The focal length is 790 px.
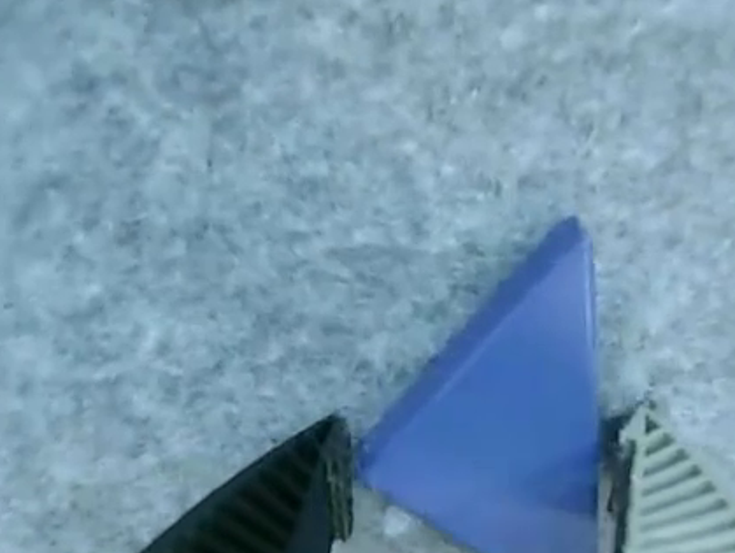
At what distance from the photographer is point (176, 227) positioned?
0.107 m

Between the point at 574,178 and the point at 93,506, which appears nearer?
the point at 574,178

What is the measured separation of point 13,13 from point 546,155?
0.067 meters

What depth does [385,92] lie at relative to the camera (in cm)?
9.9

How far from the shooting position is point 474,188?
0.339ft

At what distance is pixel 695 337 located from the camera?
4.32 inches

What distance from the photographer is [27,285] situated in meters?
0.111

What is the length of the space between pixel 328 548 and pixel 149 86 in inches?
2.70

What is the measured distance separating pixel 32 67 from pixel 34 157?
0.011 m

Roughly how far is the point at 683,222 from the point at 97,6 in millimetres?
78

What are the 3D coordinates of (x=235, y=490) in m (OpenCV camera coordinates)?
(-0.017, 0.028, 0.103)

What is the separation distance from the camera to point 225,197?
0.105 meters

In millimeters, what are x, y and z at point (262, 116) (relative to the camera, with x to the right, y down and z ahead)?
(-13, -20, 101)

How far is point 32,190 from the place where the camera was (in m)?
0.106

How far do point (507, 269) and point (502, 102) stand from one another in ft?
0.072

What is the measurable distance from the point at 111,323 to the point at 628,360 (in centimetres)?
7.3

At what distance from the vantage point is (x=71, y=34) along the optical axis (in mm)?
99

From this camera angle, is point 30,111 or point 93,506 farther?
point 93,506

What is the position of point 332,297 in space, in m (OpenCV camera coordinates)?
(-0.005, 0.003, 0.109)

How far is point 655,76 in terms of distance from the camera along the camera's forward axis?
9.7 cm
